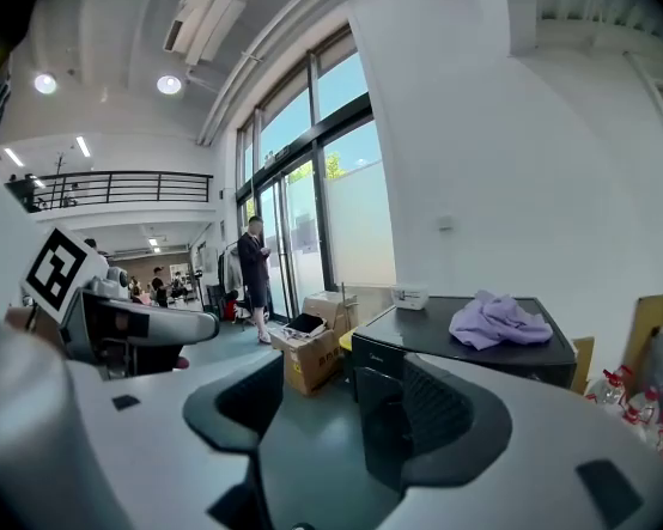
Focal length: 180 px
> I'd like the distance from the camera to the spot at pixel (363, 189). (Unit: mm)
The spot at pixel (363, 189) sits about 1709 millimeters away.
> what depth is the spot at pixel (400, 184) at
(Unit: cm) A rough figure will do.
116 centimeters, roughly.
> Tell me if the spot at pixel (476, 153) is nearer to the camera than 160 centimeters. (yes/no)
yes
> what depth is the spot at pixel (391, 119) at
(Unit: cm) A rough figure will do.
Somewhere near 111 centimeters.
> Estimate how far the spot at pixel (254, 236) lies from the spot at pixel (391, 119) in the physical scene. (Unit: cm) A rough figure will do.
Around 206 centimeters.
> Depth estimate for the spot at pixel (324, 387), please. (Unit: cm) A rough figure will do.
Around 131 centimeters.
